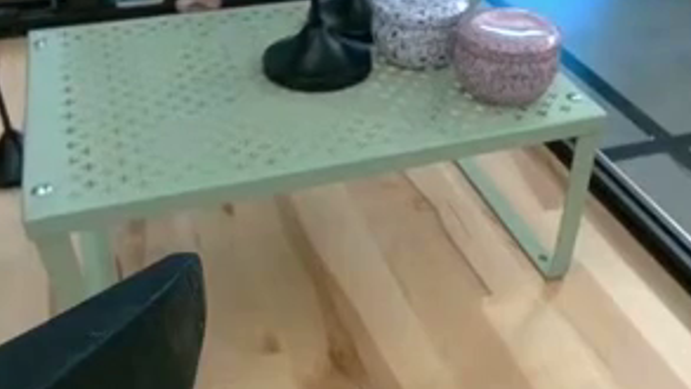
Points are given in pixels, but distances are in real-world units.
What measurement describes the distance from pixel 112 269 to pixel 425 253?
0.702ft

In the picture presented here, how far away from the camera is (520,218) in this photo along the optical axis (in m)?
0.573

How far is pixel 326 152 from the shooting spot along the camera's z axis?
1.347 feet

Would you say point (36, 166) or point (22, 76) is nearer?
point (36, 166)

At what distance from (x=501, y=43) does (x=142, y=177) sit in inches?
8.10

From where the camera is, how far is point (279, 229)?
0.570 metres

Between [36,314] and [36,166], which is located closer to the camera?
[36,166]

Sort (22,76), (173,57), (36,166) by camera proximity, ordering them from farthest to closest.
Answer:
(22,76) > (173,57) > (36,166)

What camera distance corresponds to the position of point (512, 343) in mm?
477

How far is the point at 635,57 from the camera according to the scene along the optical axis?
262.6 cm

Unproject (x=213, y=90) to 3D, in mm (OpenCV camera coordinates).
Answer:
(-77, -62, 465)

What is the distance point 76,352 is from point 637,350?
45.1 cm

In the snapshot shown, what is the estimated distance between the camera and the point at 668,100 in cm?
237.8

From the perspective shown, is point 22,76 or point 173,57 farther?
point 22,76

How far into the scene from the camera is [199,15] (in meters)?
0.553

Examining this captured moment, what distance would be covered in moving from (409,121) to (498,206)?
17.9cm

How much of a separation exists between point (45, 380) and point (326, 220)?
1.665ft

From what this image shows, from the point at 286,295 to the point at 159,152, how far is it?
148mm

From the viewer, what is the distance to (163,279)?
0.098 m

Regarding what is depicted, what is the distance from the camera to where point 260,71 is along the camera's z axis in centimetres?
48.3

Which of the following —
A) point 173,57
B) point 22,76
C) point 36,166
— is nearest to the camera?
point 36,166

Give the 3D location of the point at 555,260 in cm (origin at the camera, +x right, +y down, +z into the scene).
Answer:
(14.4, 4.5, 51.5)

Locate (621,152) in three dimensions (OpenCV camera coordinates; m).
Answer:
(0.801, -0.123, 2.149)
